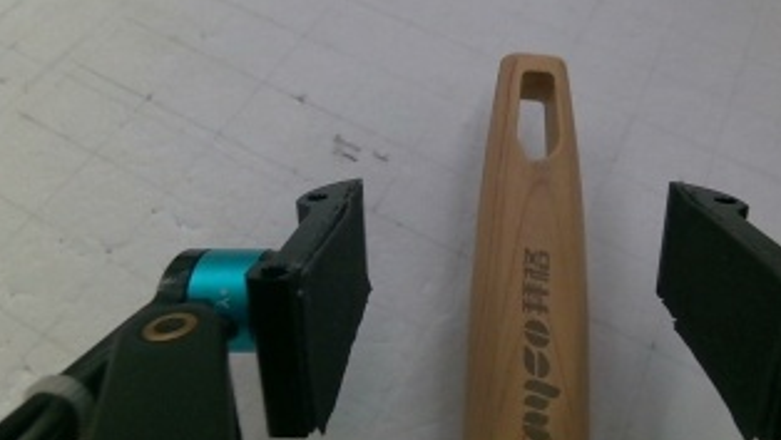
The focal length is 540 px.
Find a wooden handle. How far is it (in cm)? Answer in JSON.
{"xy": [526, 366], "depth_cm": 9.6}
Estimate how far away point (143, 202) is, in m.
0.13
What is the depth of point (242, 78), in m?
0.15
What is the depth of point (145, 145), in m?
0.14
